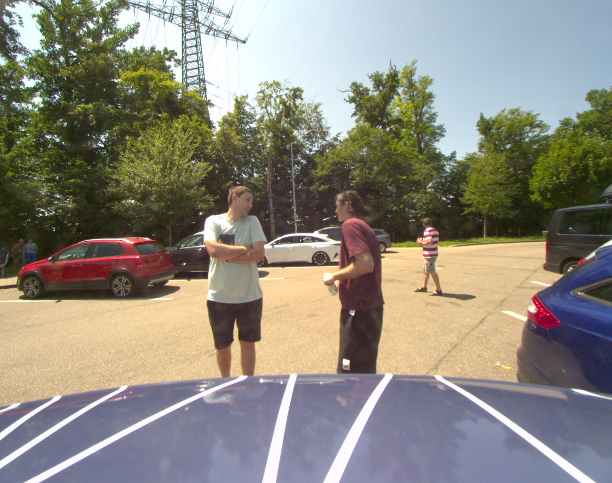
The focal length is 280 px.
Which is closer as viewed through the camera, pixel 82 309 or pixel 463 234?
pixel 82 309

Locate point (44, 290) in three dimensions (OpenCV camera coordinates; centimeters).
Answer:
(-651, 122, 677)

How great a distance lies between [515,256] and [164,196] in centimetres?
1871

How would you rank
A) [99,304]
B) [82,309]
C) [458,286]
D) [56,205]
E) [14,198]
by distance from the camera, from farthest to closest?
1. [56,205]
2. [14,198]
3. [458,286]
4. [99,304]
5. [82,309]

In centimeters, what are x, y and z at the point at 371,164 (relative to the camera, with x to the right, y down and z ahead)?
(674, -803, 2928)

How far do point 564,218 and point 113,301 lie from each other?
36.0 ft

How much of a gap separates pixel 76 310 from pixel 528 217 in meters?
45.8

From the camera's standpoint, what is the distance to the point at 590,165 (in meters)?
24.1

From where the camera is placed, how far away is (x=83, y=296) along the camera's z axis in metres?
6.66

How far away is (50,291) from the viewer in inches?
267

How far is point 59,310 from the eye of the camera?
20.8 ft

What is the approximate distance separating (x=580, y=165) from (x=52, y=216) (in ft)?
135

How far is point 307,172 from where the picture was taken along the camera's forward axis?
96.2ft

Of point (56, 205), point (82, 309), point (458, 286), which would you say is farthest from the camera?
point (56, 205)

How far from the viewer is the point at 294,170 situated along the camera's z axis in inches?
1167

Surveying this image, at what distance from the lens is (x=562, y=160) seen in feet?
84.3

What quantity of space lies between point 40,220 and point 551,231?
26.5 meters

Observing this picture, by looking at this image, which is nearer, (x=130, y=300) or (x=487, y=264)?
(x=130, y=300)

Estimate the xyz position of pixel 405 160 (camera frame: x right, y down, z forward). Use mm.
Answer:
(10235, -8376, 29508)

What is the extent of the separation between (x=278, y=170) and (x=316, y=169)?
3.89 metres

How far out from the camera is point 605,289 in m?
1.65

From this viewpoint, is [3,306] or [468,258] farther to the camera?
[468,258]

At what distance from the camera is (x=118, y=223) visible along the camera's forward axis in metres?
19.8
